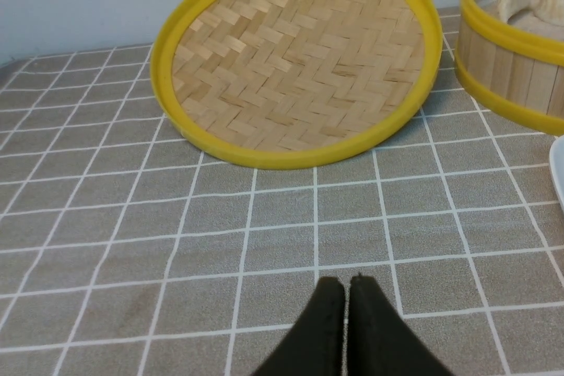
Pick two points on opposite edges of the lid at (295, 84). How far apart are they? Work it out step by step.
Real span ≈ 24.7 cm
Endpoints: (152, 84), (433, 84)
Span in pixels = 433 - 152 = 281 px
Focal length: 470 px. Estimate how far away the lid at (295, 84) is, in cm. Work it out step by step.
Distance = focal length * real span / span in pixels = 470 * 24.7 / 281 = 41.3 cm
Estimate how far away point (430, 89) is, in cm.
40.5
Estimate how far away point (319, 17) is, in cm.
48.1
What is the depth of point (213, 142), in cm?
38.6
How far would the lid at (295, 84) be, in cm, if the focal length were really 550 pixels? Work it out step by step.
Distance = focal length * real span / span in pixels = 550 * 24.7 / 281 = 48.3 cm
